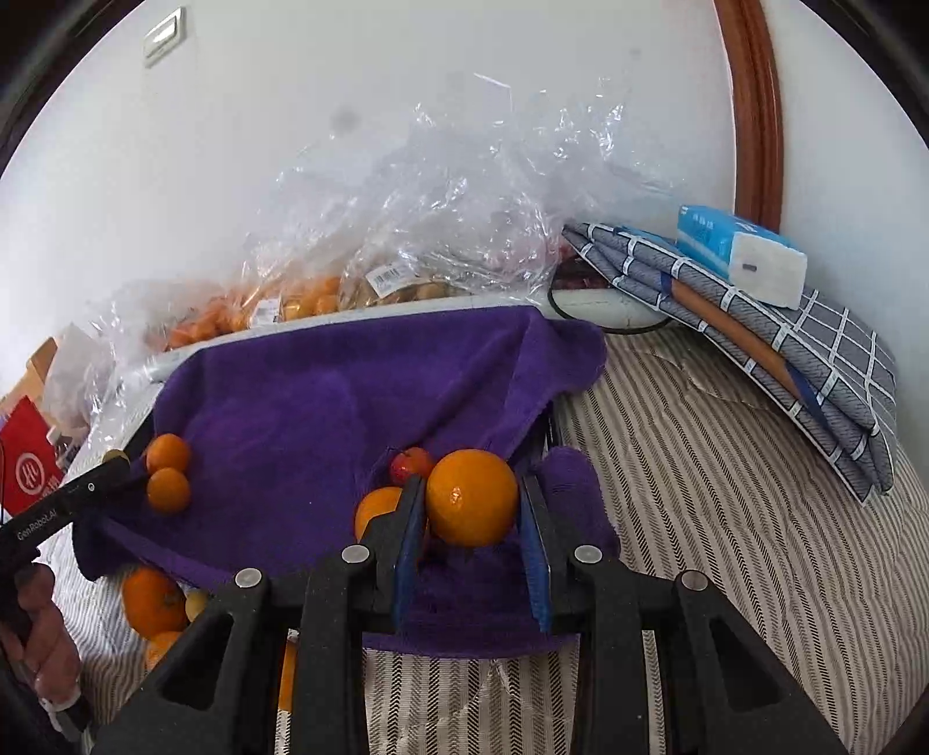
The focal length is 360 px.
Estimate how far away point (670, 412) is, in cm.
19.9
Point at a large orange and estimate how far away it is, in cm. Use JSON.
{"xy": [471, 500], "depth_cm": 10.3}
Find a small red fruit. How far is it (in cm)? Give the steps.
Pixel: (408, 463)
Endpoints: (389, 472), (432, 458)
Apparent size = sqrt((432 - 389)^2 + (472 - 458)^2) = 45 px
Physical size: about 2.3 cm
Depth = focal length * physical size / apparent size = 360 * 2.3 / 45 = 18.4 cm
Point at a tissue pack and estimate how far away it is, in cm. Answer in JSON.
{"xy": [743, 255], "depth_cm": 20.9}
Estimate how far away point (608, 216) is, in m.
0.259
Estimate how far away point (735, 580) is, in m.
0.112
